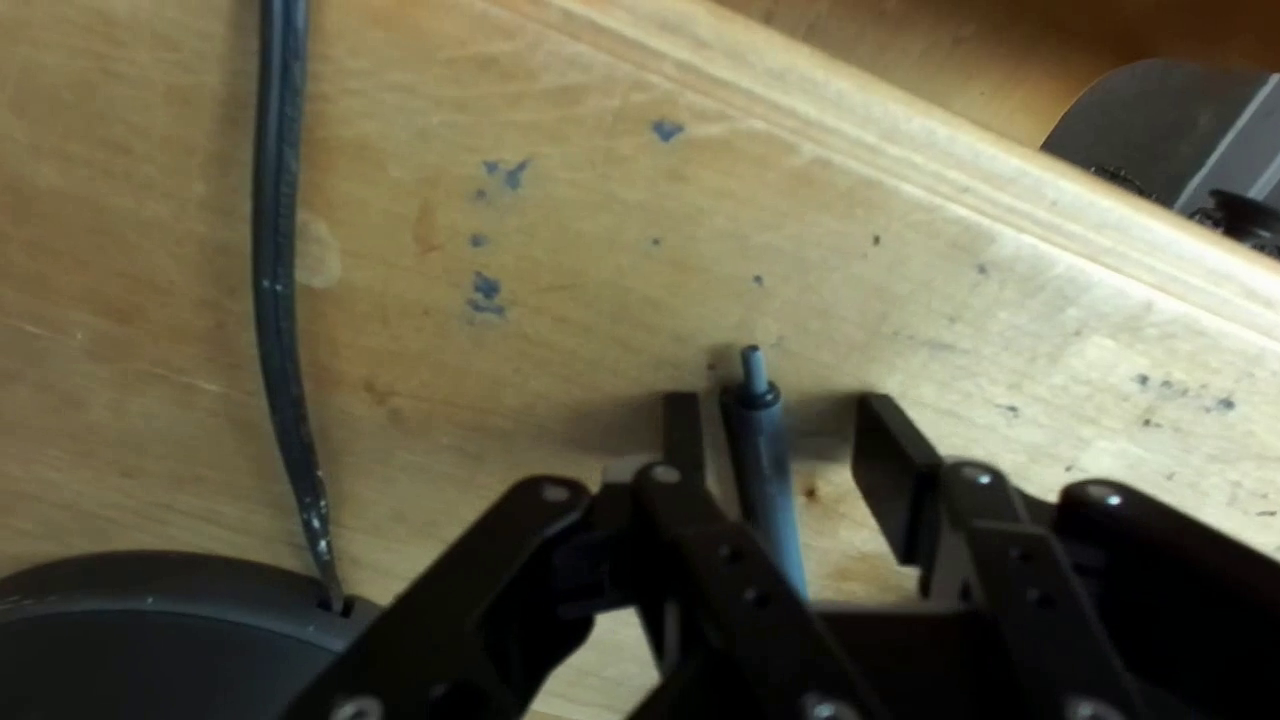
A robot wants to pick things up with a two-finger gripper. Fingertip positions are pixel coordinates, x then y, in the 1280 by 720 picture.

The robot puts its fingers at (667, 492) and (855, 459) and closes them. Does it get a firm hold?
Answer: Yes

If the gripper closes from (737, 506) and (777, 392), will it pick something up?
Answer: No

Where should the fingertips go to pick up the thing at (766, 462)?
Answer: [[688, 470], [826, 432]]

